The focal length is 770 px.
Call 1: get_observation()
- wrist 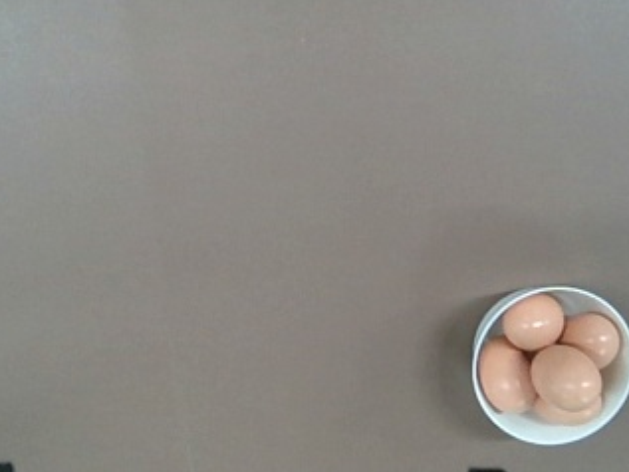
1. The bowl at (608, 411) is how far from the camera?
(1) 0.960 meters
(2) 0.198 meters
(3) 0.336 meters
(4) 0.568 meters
4
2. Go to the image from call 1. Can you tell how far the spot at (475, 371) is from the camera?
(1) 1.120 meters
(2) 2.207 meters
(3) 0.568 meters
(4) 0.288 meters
3
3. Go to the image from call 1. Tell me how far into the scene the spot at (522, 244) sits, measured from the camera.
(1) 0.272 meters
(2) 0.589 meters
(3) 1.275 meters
2
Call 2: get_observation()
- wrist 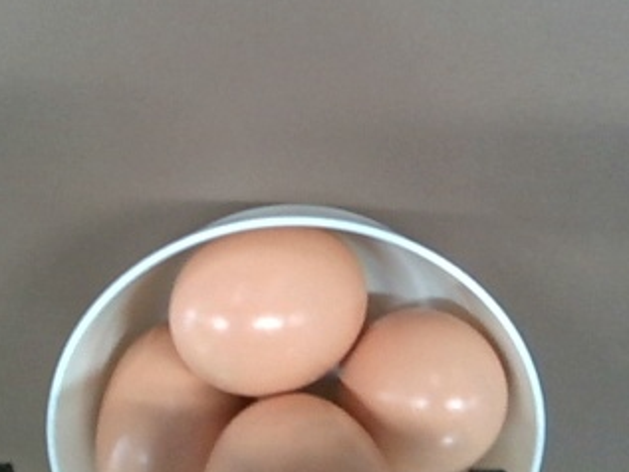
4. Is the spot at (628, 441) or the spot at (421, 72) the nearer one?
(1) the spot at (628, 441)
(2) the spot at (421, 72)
2
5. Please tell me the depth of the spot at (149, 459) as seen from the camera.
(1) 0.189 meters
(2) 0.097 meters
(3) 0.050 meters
1
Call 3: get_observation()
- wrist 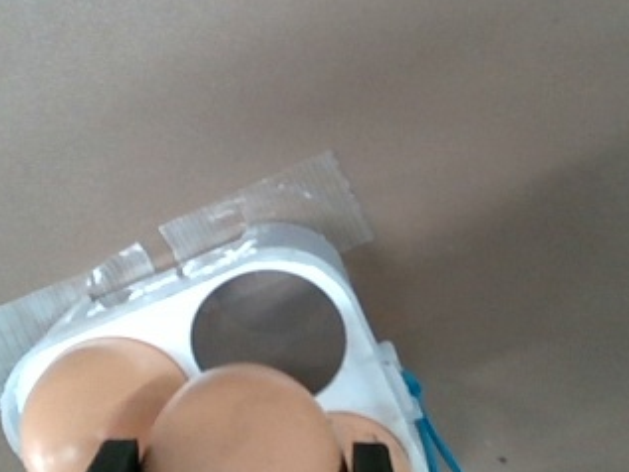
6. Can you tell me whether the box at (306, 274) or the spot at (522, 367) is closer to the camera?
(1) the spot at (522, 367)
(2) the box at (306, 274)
2
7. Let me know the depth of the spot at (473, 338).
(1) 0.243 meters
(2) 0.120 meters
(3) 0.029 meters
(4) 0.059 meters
1
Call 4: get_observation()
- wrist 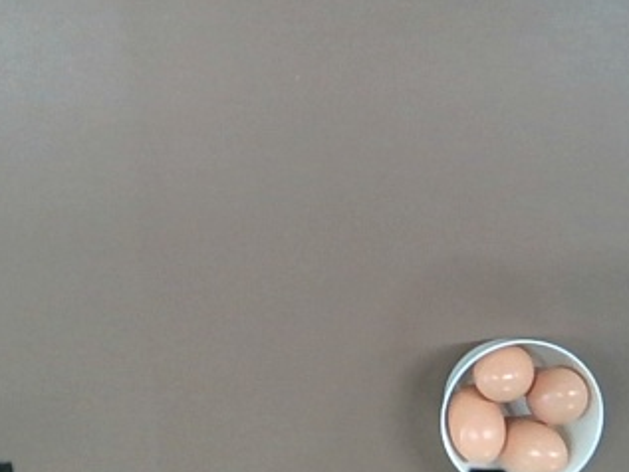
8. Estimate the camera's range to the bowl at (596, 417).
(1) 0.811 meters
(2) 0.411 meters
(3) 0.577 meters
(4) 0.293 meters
3
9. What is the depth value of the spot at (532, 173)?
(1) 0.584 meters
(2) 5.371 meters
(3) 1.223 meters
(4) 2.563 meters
1
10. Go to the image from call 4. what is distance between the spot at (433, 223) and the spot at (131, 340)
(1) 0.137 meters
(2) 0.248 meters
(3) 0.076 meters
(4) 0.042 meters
2
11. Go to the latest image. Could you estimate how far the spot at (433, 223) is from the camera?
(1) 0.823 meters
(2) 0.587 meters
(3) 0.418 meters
2
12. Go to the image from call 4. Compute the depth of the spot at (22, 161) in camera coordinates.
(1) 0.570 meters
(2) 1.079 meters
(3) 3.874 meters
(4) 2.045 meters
1
